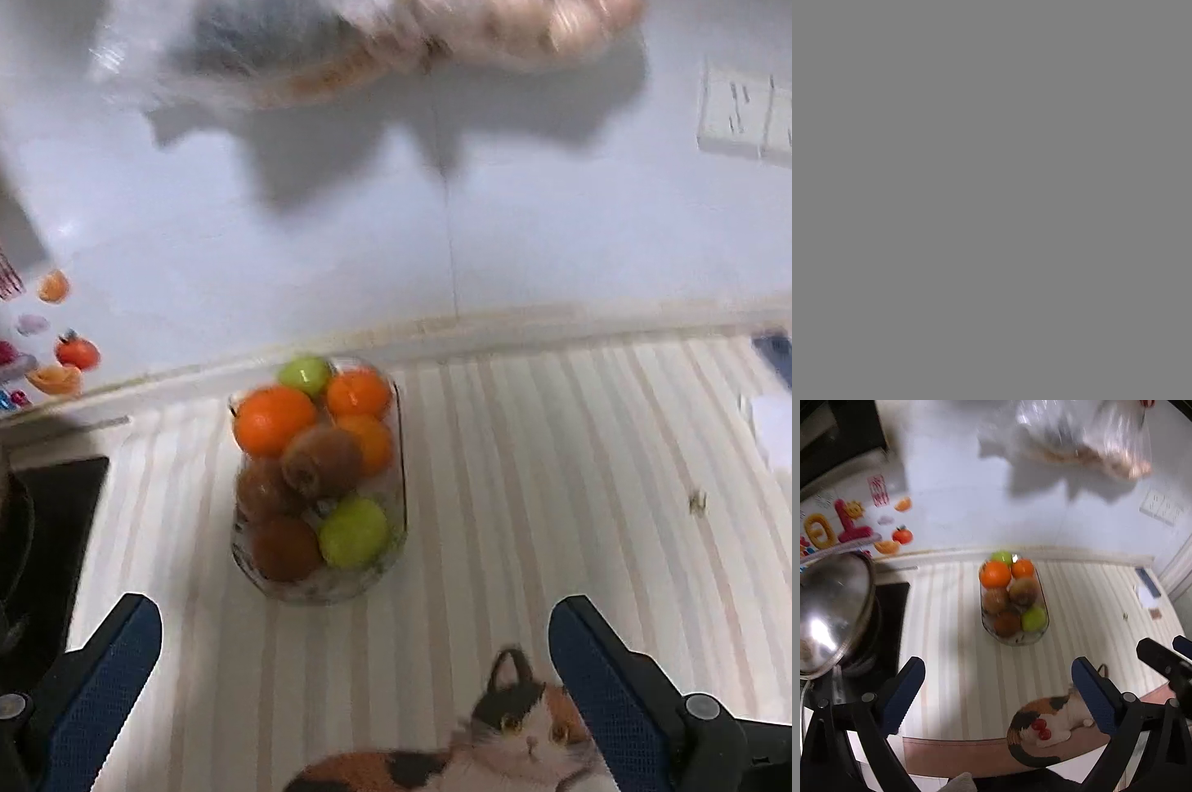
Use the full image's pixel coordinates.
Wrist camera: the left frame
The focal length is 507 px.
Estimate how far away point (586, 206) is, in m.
0.41
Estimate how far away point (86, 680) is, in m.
0.07
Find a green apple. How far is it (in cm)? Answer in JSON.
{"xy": [353, 531], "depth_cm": 39.8}
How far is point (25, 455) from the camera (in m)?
0.62
